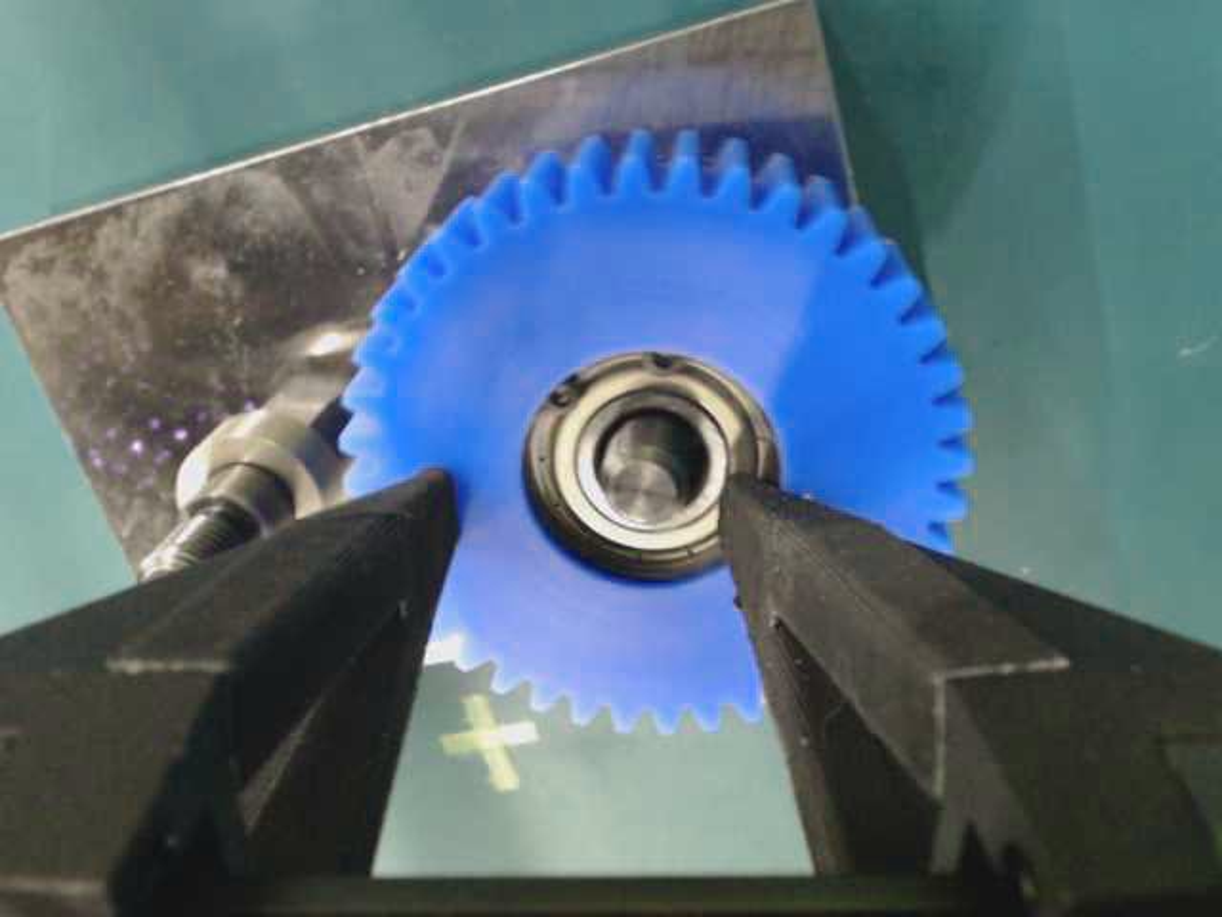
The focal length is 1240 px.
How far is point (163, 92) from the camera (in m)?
0.231
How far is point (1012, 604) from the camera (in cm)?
10.1
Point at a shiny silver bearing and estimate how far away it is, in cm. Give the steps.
Position in the image: (638, 440)
Opposite edges: (578, 553), (714, 368)
Span in pixels = sqrt((714 - 578)^2 + (553 - 368)^2) = 230 px
True span ≈ 3.2 cm
Depth = focal length * true span / span in pixels = 1240 * 3.2 / 230 = 17.3 cm
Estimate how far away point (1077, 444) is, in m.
0.237
